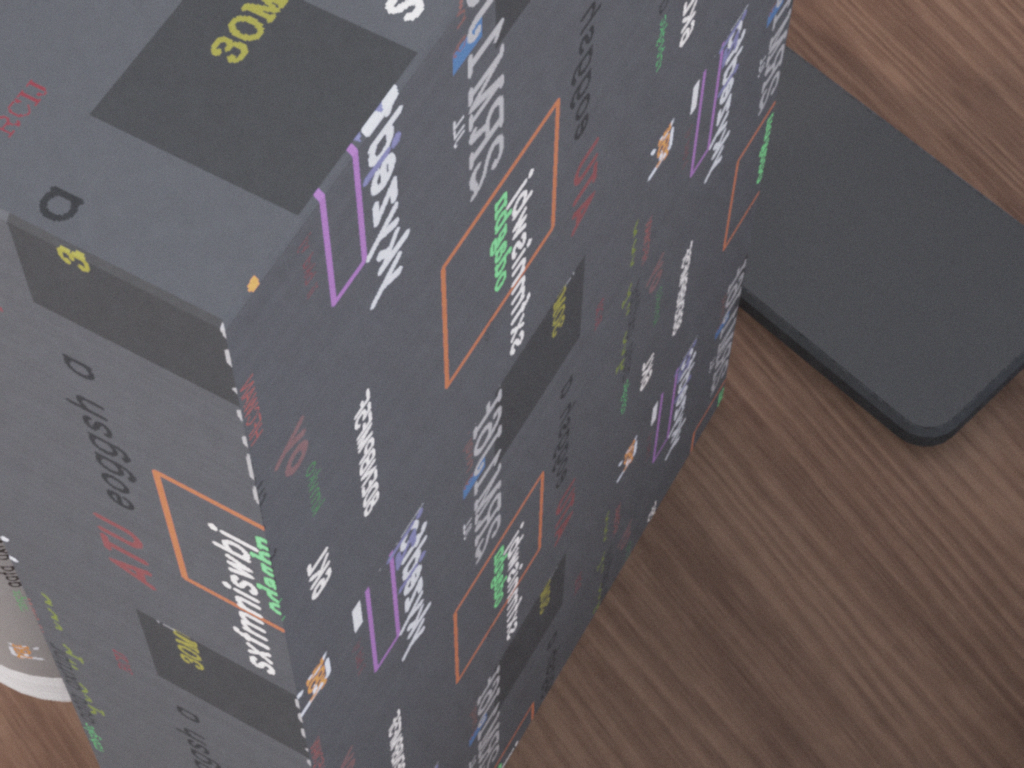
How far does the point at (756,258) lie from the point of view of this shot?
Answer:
60.4 centimeters.
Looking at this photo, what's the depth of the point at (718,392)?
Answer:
58.0 centimeters.
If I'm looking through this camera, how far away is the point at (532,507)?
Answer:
44.0 centimeters.
